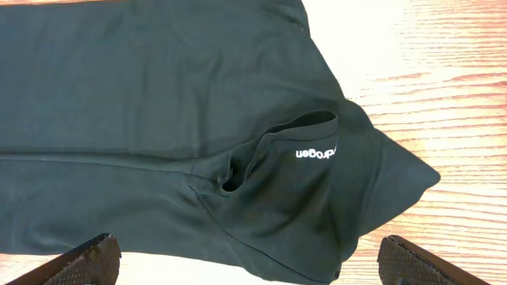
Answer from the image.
Question: Camera's-eye view: which sideways move, left or right, would carry the gripper clear of the logo @ (x=313, y=153)?
Answer: Left

Question: If this picture were projected onto a translucent screen, which side would the black garment @ (x=175, y=136) be on for someone watching from behind it: right or left?
Answer: Right

Question: Viewed in portrait after a clockwise quarter-turn, does the black garment @ (x=175, y=136) lie toward the top or bottom?
Answer: Top

